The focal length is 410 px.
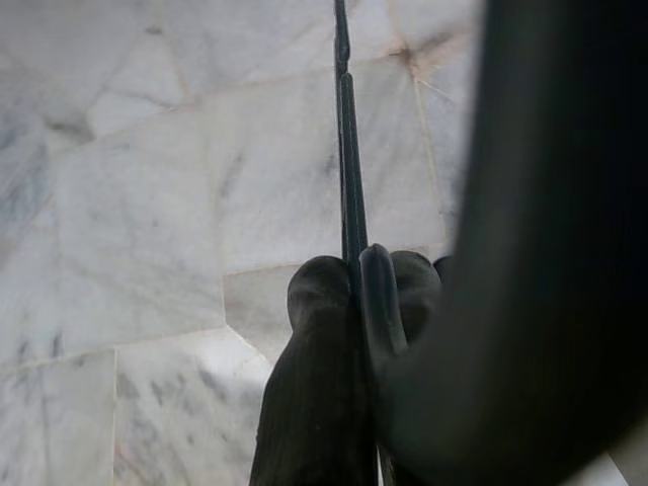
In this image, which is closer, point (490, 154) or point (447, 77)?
point (490, 154)

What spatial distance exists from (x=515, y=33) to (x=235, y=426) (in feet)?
2.21

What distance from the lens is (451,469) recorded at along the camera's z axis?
7.0 cm

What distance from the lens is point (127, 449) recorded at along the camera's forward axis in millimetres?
667

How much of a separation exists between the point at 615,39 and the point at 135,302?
733 mm

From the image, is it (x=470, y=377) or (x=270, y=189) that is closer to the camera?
(x=470, y=377)

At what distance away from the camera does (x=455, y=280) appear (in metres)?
0.08

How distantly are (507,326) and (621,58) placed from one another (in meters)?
0.05

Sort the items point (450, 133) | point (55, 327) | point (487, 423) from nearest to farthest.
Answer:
point (487, 423)
point (450, 133)
point (55, 327)

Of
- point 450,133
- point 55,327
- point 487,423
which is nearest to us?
point 487,423

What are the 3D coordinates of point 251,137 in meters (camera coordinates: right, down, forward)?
(-0.119, -0.173, 0.654)

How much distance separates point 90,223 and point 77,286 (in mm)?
114

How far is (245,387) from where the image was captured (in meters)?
0.64

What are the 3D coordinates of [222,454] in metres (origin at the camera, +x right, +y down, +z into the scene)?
(-0.163, 0.327, 0.641)

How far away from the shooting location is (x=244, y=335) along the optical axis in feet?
2.13

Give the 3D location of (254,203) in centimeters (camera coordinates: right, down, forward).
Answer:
(-11.5, -6.8, 65.9)

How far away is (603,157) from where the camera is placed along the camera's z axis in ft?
0.21

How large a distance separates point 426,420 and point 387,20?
2.188 feet

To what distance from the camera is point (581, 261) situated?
0.07m

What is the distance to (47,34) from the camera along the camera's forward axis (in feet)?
2.62

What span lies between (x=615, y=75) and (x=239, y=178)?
634 millimetres

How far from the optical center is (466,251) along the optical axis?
79 millimetres

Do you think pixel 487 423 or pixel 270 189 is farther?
pixel 270 189
